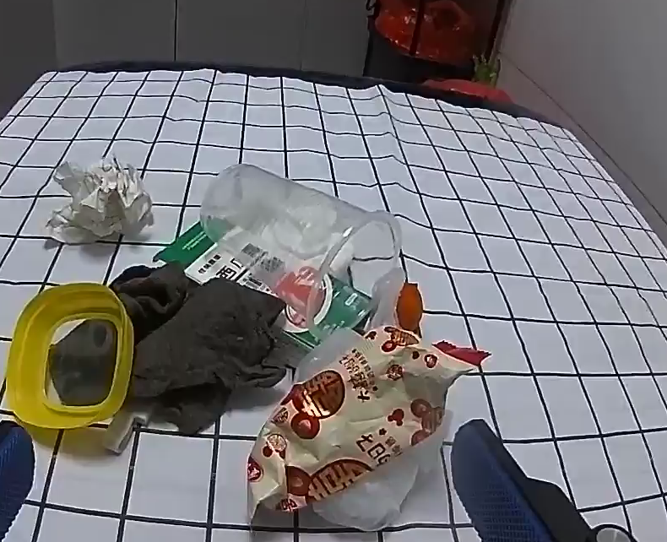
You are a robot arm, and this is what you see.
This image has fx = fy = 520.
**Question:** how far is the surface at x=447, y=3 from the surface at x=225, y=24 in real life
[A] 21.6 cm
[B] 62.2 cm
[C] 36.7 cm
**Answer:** B

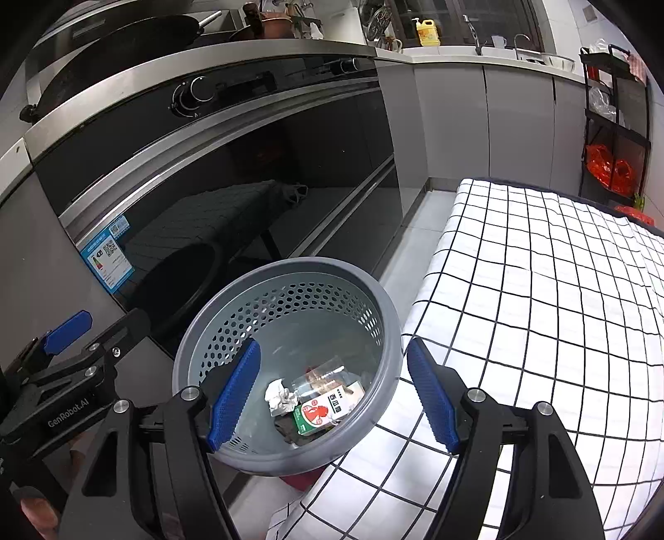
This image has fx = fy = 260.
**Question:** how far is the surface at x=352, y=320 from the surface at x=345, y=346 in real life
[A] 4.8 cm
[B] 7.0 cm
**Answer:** B

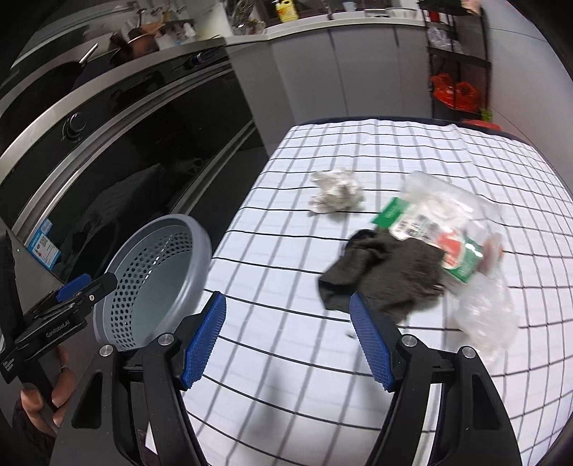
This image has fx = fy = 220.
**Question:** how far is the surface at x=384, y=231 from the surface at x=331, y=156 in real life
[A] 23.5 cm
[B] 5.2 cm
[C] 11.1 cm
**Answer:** A

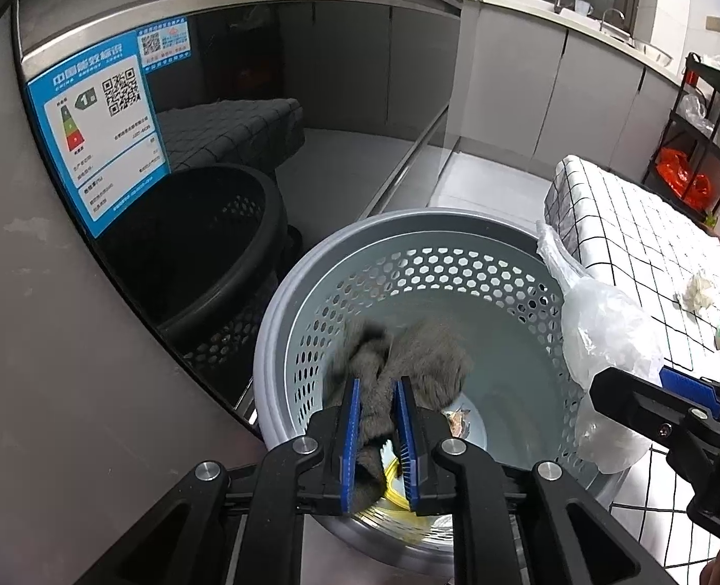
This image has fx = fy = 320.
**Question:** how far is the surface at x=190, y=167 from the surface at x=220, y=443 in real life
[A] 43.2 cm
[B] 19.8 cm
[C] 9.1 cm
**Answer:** B

